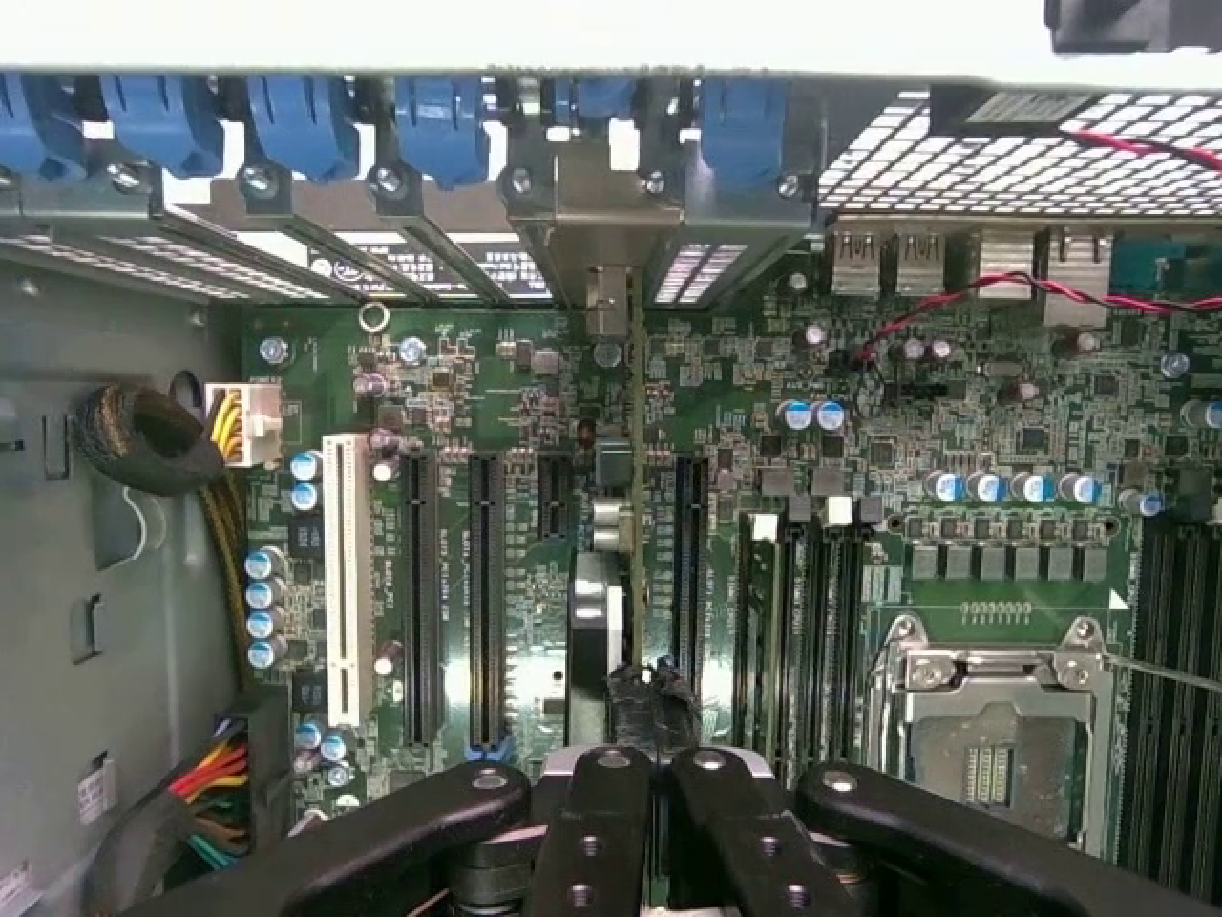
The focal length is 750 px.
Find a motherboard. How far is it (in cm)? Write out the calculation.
Pixel: (884, 554)
Edge pixels: (251, 526), (1147, 578)
Apparent span = √((1147 − 251)² + (578 − 526)²) = 898 px
Physical span ≈ 27.5 cm
Depth = focal length × physical span / apparent span = 750 × 27.5 / 898 = 23.0 cm
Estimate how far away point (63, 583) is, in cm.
16.5
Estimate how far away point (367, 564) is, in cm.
22.5
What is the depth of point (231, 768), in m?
0.206
